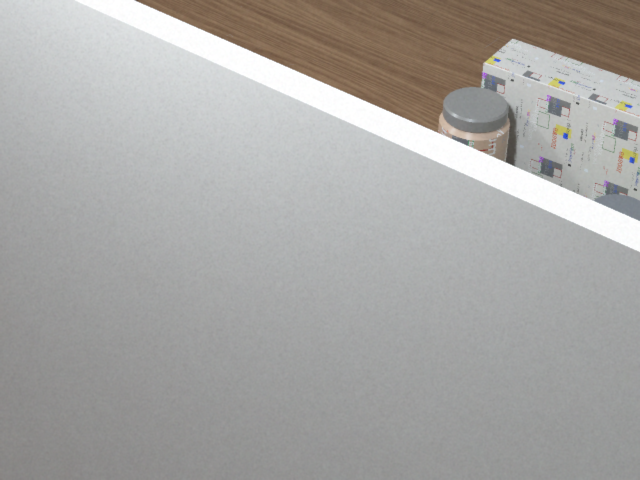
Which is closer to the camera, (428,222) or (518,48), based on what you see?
(428,222)

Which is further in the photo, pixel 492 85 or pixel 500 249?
pixel 492 85

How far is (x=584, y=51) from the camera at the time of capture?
209.4 cm

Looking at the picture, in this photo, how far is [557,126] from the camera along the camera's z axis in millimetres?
1761

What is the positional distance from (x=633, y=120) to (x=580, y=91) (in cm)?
6.0

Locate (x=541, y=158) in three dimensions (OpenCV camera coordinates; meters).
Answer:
(0.214, -0.079, 1.791)

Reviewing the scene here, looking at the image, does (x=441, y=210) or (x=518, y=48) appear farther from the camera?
(x=518, y=48)

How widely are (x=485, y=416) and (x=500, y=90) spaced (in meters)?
0.882

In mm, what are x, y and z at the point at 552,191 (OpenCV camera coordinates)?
(107, -22, 854)

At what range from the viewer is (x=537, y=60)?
178.0cm

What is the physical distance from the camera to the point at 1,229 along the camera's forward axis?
1130mm

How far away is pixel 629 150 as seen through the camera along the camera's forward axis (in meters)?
1.727

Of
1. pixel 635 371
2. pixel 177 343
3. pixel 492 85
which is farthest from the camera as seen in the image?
pixel 492 85

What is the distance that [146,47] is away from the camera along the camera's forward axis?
96.6 cm

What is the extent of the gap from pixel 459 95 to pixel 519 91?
5.7 cm

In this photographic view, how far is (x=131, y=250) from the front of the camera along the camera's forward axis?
1.056 m

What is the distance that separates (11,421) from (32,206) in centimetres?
19.4

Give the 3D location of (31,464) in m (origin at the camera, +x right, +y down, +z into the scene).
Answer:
(-0.192, 0.150, 1.237)

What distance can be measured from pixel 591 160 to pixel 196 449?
758mm

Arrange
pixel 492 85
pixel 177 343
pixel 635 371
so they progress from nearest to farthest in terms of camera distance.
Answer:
1. pixel 635 371
2. pixel 177 343
3. pixel 492 85

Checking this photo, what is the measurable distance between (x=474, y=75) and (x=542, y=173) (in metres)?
0.275

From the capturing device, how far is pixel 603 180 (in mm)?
1762

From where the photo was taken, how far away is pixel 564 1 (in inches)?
86.09
